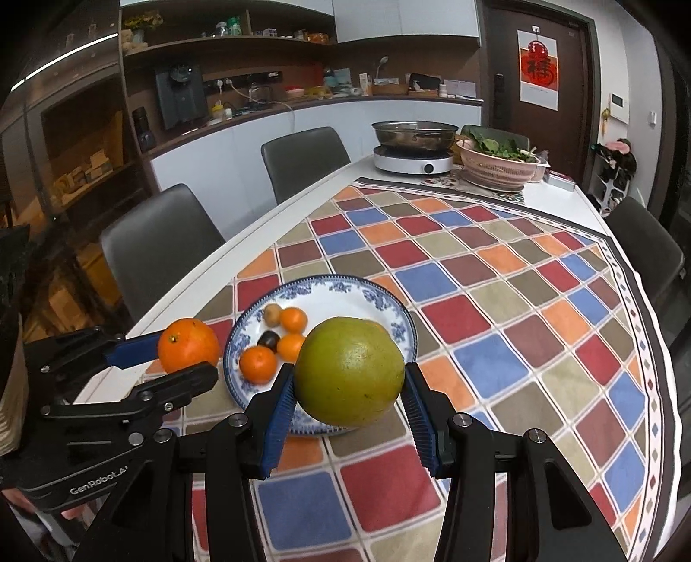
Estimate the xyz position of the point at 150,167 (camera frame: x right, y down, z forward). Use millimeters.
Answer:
(-690, -452, 648)

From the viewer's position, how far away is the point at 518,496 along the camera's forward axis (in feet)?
0.16

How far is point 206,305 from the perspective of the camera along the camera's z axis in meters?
0.36

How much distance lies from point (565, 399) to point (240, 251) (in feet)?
1.81

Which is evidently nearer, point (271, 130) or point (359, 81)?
point (271, 130)

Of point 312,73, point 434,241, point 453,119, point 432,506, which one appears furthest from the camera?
point 312,73

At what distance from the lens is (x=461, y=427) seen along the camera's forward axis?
6.9cm

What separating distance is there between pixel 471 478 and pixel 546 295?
0.37 meters

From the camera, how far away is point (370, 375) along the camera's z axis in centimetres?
9.6

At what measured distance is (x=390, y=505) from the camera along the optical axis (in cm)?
16.6

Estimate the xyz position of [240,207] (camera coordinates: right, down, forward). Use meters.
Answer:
(-0.477, -0.394, 1.050)

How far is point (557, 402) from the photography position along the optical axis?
20.1 cm

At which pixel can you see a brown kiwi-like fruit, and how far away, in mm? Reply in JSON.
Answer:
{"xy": [273, 315], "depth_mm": 308}

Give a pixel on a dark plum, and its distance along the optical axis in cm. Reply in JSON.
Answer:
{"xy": [268, 340], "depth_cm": 27.8}

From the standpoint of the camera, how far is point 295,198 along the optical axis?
0.64 m

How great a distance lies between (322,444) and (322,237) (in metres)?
0.36

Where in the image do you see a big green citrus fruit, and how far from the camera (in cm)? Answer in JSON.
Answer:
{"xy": [350, 371], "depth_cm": 9.5}

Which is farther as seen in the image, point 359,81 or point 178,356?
point 359,81

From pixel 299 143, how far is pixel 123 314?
93.1 centimetres

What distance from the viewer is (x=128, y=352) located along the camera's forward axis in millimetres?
123
